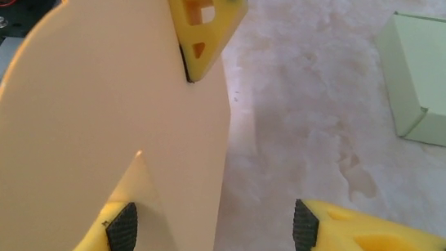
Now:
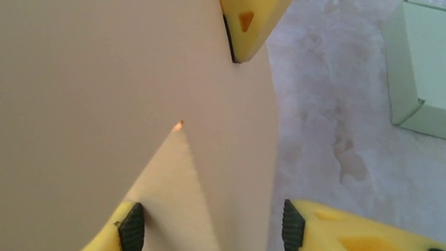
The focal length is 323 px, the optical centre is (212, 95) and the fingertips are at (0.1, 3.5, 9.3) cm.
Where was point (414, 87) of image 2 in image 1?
[415, 96]
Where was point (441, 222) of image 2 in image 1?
out of view
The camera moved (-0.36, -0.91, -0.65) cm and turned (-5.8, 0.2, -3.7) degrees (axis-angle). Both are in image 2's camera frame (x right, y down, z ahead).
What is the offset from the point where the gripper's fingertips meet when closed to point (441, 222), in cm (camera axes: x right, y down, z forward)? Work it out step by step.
Match in image 1: out of view, so can't triangulate
Estimated depth: about 26.0 cm
Right of the camera: about 18.7 cm
Down from the camera: about 10.4 cm
Offset = (right, down, depth) - fingertips = (18.7, 10.4, 26.0) - (0.1, 3.5, 9.3) = (18.6, 6.9, 16.7) cm
Would closing now pinch that exact spot? no
